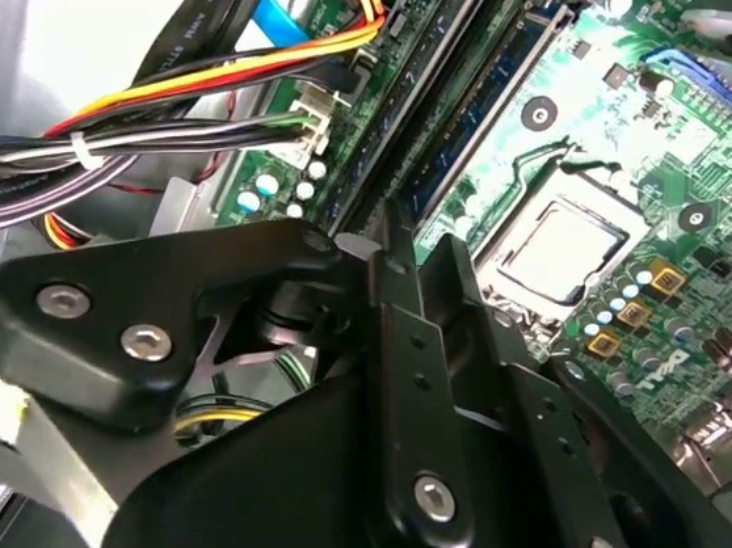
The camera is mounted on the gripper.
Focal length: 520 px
**Question:** Camera distance of the processor socket at (558,249)?
1) 101 millimetres
2) 53 millimetres
3) 28 millimetres
4) 194 millimetres
**Answer:** 4

**Question:** Say how far the processor socket at (558,249) is from the spot at pixel (684,34).
1) 157 millimetres
2) 111 millimetres
3) 79 millimetres
4) 221 millimetres
**Answer:** 3

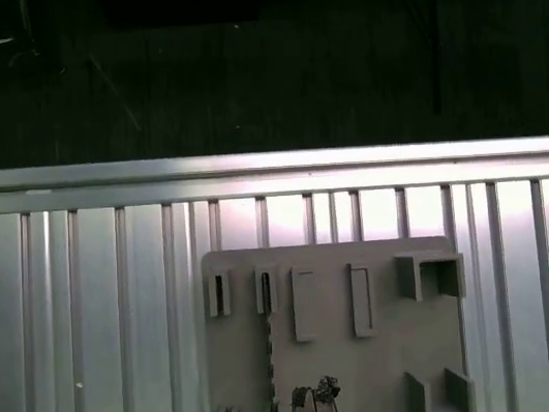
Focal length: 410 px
**Question:** Camera distance of the ribbed metal table at (87,303)?
1) 690 millimetres
2) 337 millimetres
**Answer:** 2

**Question:** Say how far the ribbed metal table at (87,303) is from the grey fixture plate at (387,325).
1) 248 millimetres
2) 86 millimetres
3) 123 millimetres
4) 174 millimetres
**Answer:** 1

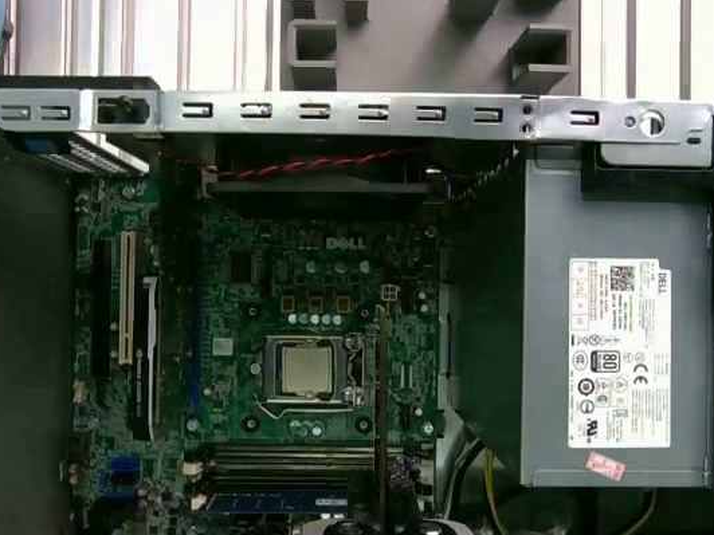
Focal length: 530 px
**Question:** Camera distance of the ram at (308,503)?
1) 221 millimetres
2) 333 millimetres
**Answer:** 2

**Question:** Say how far the ram at (308,503) is from the power supply at (616,346).
1) 873 millimetres
2) 215 millimetres
3) 433 millimetres
**Answer:** 2

